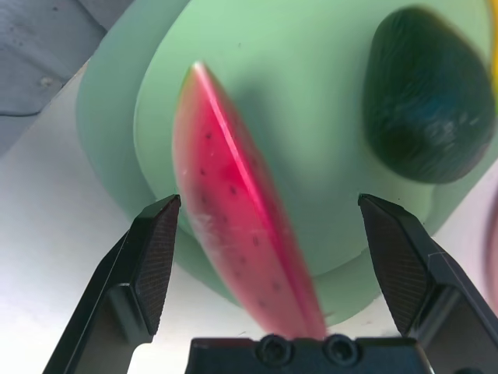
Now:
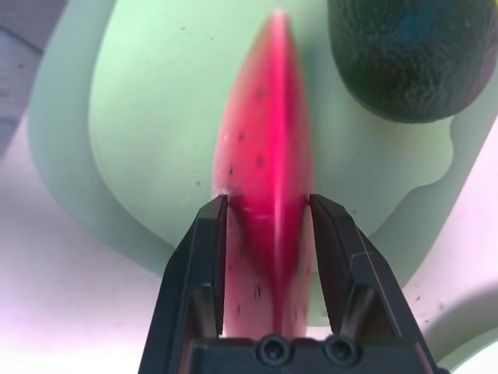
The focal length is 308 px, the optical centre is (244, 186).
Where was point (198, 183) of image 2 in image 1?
hidden
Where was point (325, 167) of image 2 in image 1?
[324, 190]
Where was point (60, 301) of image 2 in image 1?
[59, 247]
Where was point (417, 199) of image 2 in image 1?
hidden
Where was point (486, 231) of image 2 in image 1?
hidden
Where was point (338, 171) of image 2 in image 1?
[333, 197]
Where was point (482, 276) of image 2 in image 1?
hidden
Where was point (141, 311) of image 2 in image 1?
hidden
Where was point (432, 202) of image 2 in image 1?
hidden
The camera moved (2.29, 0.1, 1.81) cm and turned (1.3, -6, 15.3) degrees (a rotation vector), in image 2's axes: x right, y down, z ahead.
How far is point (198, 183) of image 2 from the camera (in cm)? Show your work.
Match in image 1: hidden, so can't triangulate
Depth ~ 15.1 cm
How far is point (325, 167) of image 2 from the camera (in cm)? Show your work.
Match in image 1: (324, 190)
Lens distortion: small
Corrected for the turn = (324, 190) rotated by (-1.3, 6, -15.3) degrees = (358, 171)
Parallax in x = 358 - 325 = 33 px
Pixels from centre = 358 - 244 = 114 px
Depth = (focal length * move right - pixels from centre * move ahead) / parallax = (308 * 2.29 - 114 * 1.81) / 33 = (705.32 - 206.34) / 33 = 498.98 / 33 = 15.1 cm
